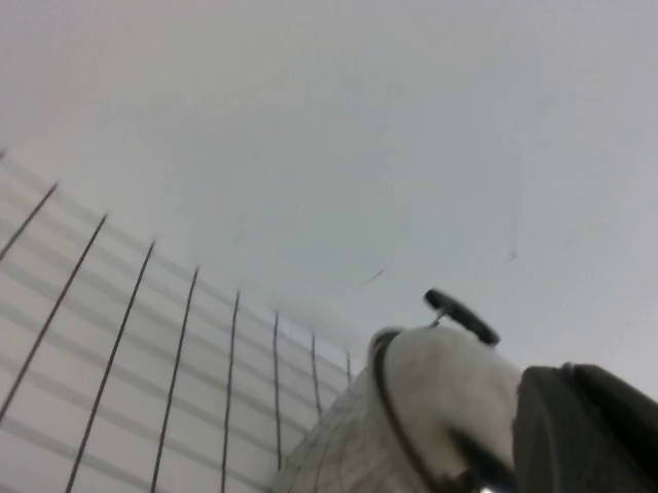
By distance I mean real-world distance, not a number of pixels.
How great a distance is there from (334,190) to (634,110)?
0.31 m

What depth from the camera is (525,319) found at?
725mm

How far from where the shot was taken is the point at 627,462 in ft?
0.26

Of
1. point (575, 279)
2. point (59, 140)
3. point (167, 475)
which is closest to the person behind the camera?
point (167, 475)

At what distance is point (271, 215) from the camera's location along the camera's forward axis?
1.960ft

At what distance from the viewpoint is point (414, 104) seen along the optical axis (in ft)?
1.89

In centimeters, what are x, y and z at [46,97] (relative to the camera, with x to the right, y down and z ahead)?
(-22.6, -12.8, 50.8)

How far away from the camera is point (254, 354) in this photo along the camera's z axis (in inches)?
21.27

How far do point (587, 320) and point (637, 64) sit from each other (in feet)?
0.98

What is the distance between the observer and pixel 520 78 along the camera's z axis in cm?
58.4

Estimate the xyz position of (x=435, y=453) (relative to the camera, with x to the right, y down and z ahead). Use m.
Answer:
(0.055, 0.099, 0.312)

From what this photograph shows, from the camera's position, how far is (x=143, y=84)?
52.3 centimetres

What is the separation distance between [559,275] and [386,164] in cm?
25.6

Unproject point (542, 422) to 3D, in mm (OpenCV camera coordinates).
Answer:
(34, 27, 99)

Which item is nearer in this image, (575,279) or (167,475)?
(167,475)

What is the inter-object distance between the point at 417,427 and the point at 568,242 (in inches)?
17.06

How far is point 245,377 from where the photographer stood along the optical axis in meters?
0.51

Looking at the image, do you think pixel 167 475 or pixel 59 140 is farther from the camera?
pixel 59 140

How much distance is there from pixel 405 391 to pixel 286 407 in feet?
0.65

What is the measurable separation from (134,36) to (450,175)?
1.036 ft

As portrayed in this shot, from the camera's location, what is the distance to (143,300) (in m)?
0.49

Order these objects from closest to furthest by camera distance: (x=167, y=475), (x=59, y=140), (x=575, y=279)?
(x=167, y=475) < (x=59, y=140) < (x=575, y=279)
